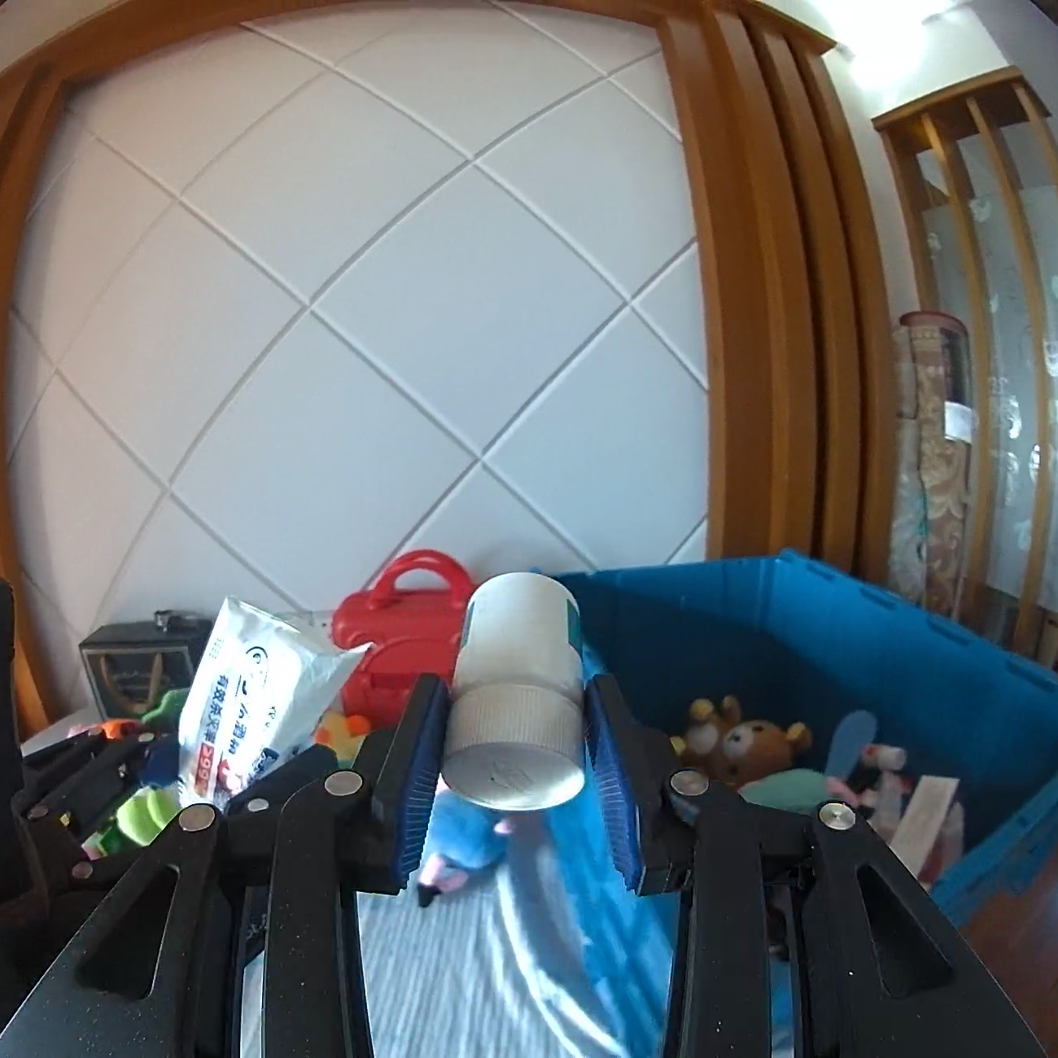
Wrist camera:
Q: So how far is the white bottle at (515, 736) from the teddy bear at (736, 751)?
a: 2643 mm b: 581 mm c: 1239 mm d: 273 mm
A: b
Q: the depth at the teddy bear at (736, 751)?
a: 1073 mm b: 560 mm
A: b
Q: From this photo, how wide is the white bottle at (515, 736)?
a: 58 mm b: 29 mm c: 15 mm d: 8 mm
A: b
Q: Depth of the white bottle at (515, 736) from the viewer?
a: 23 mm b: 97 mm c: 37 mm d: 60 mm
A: b
